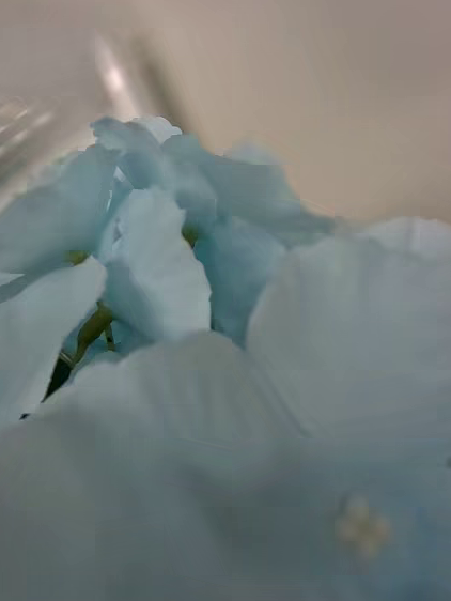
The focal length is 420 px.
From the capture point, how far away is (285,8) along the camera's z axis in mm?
245

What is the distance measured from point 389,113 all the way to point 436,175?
0.048 meters

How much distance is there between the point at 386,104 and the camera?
25.1cm

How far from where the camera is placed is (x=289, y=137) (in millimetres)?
272

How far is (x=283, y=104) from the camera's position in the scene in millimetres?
265

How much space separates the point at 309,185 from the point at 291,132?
0.118 feet

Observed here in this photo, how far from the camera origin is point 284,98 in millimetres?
264

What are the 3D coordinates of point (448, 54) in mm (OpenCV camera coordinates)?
(123, -137, 234)

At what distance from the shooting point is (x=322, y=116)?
262 millimetres

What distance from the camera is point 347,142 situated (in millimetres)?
264

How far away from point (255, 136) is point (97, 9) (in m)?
0.134

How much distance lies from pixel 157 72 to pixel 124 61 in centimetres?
2.5

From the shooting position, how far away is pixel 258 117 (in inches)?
10.72

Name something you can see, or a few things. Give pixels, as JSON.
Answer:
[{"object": "blue petals", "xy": [173, 248]}]

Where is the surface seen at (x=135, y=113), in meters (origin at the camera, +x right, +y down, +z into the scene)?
(-0.063, -0.131, 0.292)
